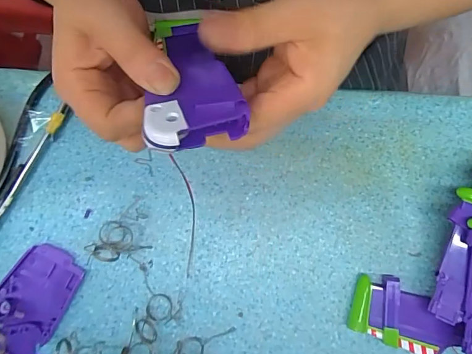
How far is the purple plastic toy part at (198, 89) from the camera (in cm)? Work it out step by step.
Edges: (187, 19), (186, 149)
Actual size ≈ 7.7 cm
Size in pixels = sqrt((187 - 186)^2 + (149 - 19)^2) = 130 px
Focal length ≈ 380 px
Depth = focal length * actual size / size in pixels = 380 * 7.7 / 130 = 22.5 cm
